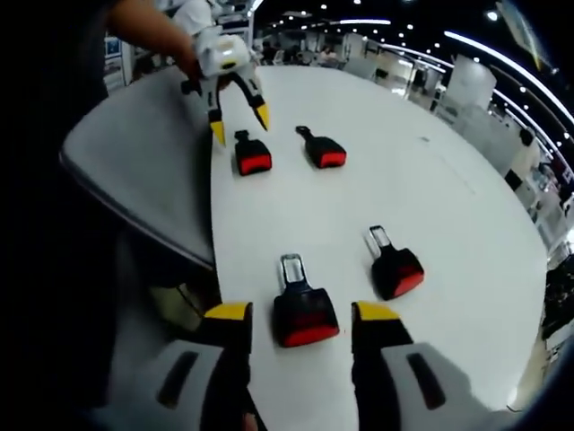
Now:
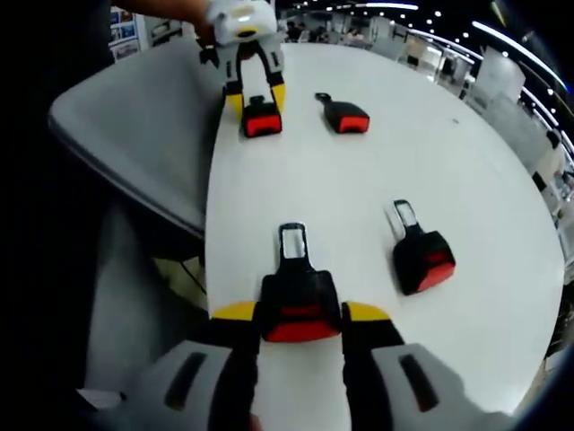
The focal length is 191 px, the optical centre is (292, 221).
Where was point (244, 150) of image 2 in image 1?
[240, 187]
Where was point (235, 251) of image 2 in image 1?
[244, 278]
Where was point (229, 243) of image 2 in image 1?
[238, 272]
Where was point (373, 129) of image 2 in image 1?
[350, 161]
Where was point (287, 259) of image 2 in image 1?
[290, 283]
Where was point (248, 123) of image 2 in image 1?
[243, 162]
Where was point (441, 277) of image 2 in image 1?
[413, 284]
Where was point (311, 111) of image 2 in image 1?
[294, 146]
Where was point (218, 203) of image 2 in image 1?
[223, 237]
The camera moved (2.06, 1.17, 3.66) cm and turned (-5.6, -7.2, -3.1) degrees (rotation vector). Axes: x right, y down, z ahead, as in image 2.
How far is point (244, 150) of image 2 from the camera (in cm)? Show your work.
In image 1: (240, 187)
Lens distortion: too large to triangulate
Estimated depth ≈ 21.8 cm
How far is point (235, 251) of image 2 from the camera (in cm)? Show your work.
In image 1: (244, 278)
Lens distortion: small
Without the rotation = (244, 278) rotated by (5.6, 7.2, 3.1) degrees = (267, 255)
Shift in x = 267 - 235 = 32 px
Pixels from centre = 267 - 292 = -25 px
Depth = (focal length * move right - pixels from centre * move ahead) / shift = (191 * 2.06 - (-25) * 3.66) / 32 = (393.46 - (-91.5)) / 32 = 484.96 / 32 = 15.2 cm
